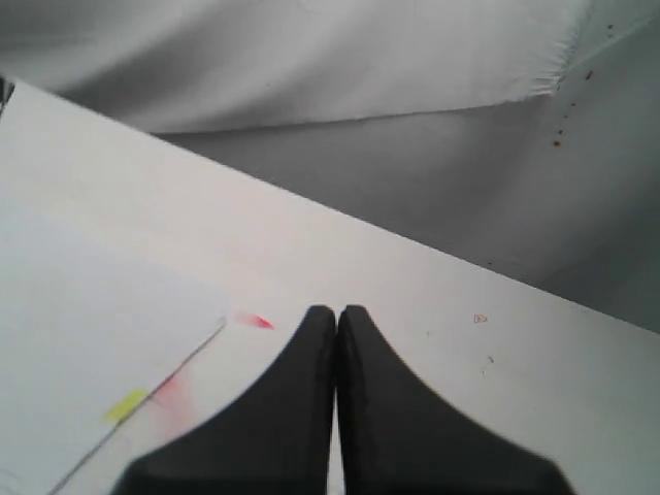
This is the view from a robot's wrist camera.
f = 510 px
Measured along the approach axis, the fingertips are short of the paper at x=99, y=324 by 9.6 in.
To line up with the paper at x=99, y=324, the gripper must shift left.
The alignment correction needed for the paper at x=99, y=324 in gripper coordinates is 6.9 in left and 5.3 in down.
